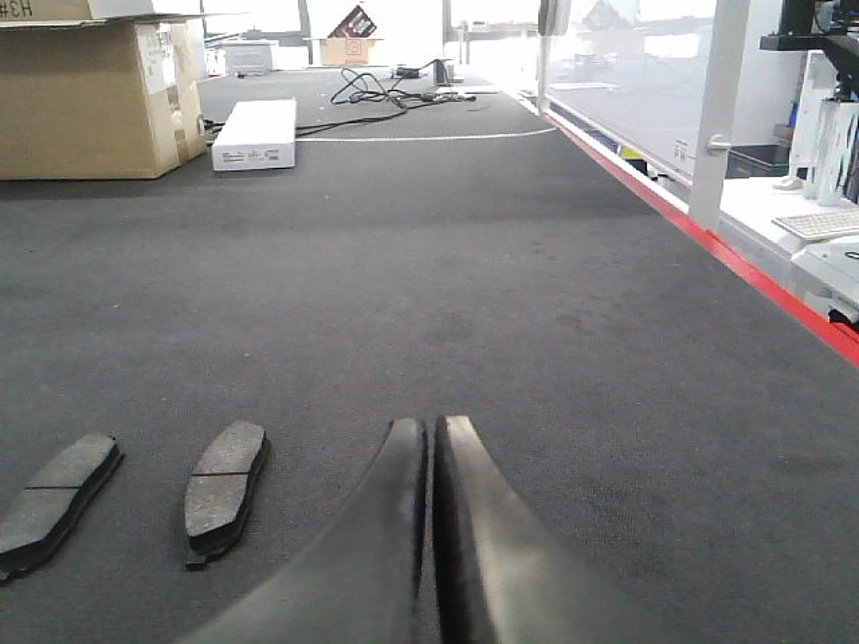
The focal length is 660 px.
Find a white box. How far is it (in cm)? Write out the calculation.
Pixel: (258, 134)
Edge pixels: (218, 136), (294, 133)
Size in pixels = √((294 − 218)² + (136 − 133)²) = 76 px
Physical size ≈ 14.3 cm
Depth = focal length × physical size ÷ size in pixels = 660 × 14.3 ÷ 76 = 124.2 cm
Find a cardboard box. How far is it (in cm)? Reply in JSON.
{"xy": [99, 99], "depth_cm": 111.1}
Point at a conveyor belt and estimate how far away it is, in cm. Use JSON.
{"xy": [356, 289], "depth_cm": 68.0}
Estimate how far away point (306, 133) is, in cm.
156.2
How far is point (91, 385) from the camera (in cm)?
51.9
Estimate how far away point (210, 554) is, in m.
0.352
